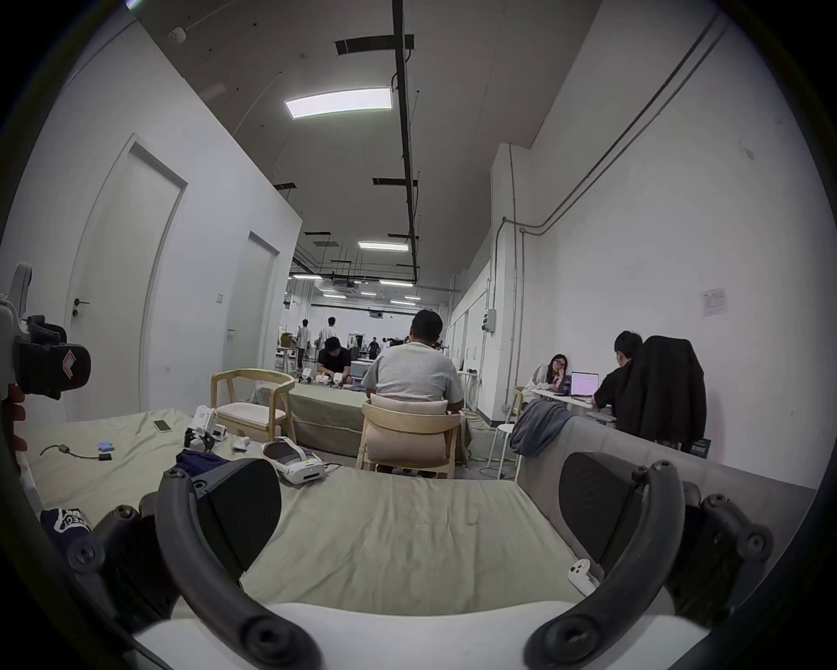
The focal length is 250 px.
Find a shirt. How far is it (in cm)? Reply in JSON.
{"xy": [414, 373], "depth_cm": 130.8}
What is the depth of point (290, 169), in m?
4.943
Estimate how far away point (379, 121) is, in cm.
359.4
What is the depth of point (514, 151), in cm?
389.2
